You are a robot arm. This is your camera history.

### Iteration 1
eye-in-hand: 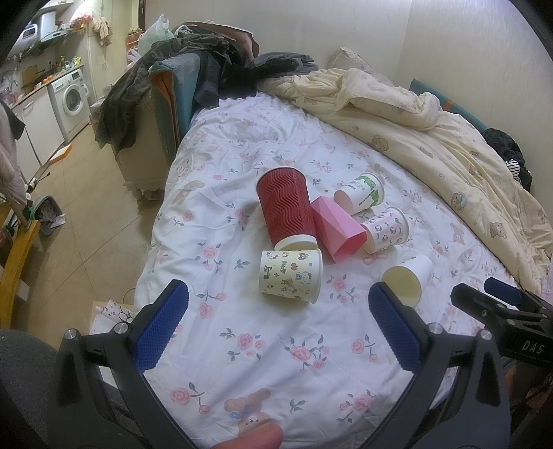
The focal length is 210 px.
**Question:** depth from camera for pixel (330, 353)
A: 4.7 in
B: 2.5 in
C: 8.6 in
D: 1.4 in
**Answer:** C

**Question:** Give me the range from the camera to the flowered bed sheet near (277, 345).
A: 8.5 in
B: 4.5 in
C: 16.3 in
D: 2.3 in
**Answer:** A

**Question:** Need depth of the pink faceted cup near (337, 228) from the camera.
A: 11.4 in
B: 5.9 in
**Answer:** A

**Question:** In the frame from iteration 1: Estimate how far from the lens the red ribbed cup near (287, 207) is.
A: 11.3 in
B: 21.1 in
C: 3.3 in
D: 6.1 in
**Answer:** A


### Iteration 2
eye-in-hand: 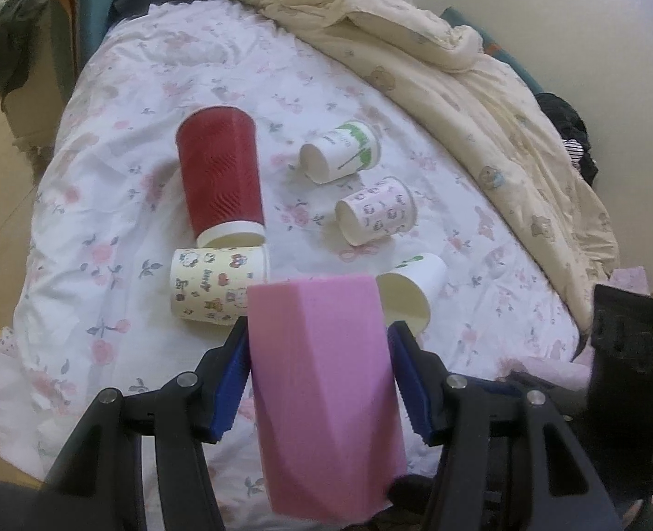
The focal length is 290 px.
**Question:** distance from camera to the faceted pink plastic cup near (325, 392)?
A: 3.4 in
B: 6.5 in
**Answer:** A

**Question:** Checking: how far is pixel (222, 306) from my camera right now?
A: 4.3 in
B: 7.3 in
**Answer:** B


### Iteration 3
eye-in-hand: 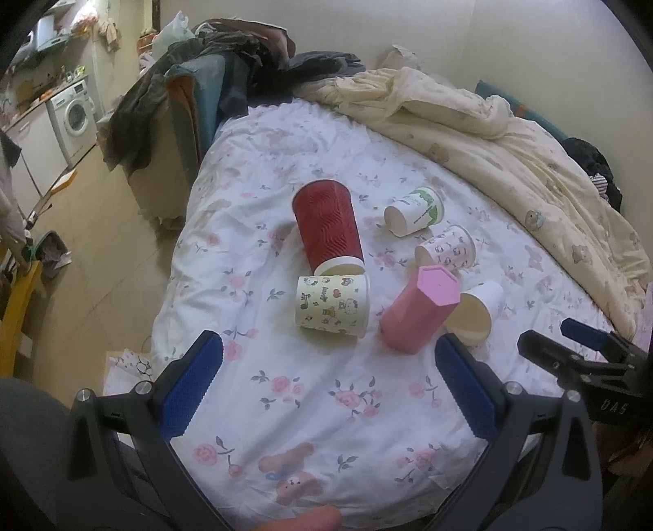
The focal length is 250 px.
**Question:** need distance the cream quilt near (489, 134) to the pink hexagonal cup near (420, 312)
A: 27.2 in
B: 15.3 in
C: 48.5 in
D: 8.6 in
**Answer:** A

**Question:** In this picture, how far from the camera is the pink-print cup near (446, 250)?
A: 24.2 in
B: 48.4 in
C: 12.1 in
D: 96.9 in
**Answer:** C

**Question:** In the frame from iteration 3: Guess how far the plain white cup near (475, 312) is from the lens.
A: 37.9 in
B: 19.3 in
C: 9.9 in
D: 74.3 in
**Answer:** C

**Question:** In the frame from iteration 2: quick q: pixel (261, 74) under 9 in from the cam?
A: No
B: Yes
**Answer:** A

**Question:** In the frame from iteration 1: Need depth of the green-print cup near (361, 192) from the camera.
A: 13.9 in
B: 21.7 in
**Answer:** A

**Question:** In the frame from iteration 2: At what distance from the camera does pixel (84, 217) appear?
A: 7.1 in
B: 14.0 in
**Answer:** A

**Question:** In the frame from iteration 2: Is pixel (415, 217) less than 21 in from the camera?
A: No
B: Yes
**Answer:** B

